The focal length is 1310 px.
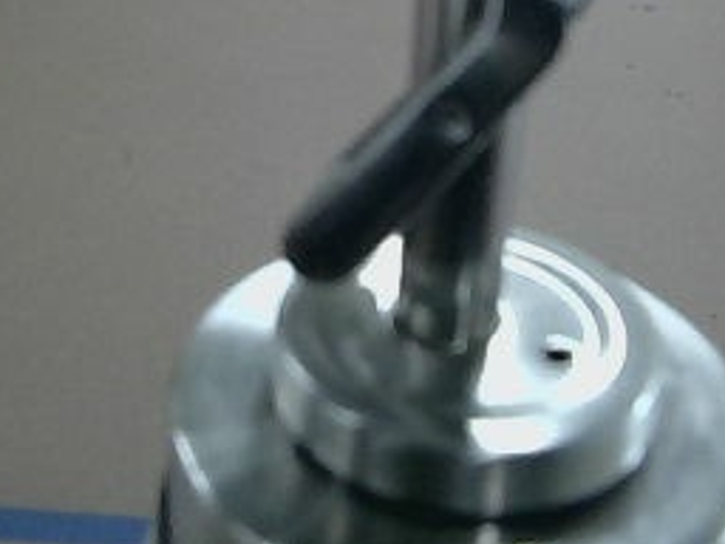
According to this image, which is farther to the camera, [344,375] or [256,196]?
[256,196]

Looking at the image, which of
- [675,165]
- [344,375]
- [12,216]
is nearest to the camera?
[344,375]

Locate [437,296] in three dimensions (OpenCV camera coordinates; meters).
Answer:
(0.006, 0.002, 0.108)

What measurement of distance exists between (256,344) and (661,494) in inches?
1.42

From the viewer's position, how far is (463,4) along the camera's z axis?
98mm

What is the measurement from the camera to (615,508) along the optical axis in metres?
0.10

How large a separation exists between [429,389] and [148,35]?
0.45 metres

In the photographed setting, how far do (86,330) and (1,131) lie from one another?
0.392ft

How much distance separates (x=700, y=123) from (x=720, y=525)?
1.353 feet

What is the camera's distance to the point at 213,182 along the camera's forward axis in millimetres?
445

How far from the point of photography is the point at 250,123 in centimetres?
47.8

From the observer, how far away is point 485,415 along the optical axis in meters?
0.10

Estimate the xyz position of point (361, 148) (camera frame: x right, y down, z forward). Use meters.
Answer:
(0.000, -0.010, 0.103)

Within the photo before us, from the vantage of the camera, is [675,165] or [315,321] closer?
[315,321]

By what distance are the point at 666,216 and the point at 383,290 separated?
34.7 cm

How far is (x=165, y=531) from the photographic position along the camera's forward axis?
11.5 cm

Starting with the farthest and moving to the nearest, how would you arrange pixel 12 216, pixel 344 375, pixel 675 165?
pixel 675 165
pixel 12 216
pixel 344 375

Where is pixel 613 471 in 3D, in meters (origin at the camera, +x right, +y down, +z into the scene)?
(0.020, 0.015, 0.105)

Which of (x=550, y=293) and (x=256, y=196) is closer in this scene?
(x=550, y=293)

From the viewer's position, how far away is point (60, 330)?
37.8 cm

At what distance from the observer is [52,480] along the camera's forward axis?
1.089 feet

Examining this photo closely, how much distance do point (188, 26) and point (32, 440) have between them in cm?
24.6

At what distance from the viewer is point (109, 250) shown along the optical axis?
0.41m
